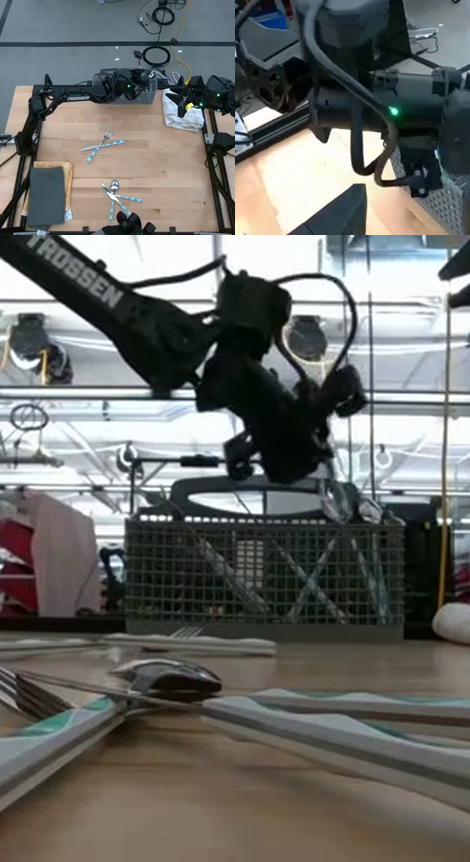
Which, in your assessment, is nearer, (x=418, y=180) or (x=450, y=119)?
(x=450, y=119)

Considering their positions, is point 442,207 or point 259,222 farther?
point 259,222

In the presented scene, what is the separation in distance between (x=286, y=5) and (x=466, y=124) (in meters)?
3.567

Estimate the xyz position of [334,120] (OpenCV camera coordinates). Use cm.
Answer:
(-1.6, 0.3, 30.9)

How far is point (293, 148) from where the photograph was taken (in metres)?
0.731

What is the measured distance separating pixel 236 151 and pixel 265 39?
458mm

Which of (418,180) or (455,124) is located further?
(418,180)

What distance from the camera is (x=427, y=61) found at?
2.688 m

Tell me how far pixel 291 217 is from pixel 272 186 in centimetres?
10.3

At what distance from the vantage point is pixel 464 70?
2417 mm

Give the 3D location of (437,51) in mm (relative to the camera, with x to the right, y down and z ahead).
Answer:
(728, -558, 2766)

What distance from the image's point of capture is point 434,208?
453 mm

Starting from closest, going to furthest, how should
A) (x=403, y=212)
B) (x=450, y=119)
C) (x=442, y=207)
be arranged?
(x=450, y=119) < (x=442, y=207) < (x=403, y=212)

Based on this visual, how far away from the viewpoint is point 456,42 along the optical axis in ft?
9.254

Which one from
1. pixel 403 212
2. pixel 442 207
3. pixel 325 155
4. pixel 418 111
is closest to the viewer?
pixel 418 111

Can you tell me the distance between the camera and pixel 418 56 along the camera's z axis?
2.799m

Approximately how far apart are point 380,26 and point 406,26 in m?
2.604

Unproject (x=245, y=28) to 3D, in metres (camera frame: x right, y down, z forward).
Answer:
(-0.109, -0.091, 0.353)

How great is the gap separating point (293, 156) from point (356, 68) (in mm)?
469

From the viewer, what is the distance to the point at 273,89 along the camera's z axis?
1.031 ft

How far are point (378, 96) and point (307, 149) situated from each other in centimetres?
45.5

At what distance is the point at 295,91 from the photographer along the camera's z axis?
0.313 m

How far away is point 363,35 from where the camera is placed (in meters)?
0.249
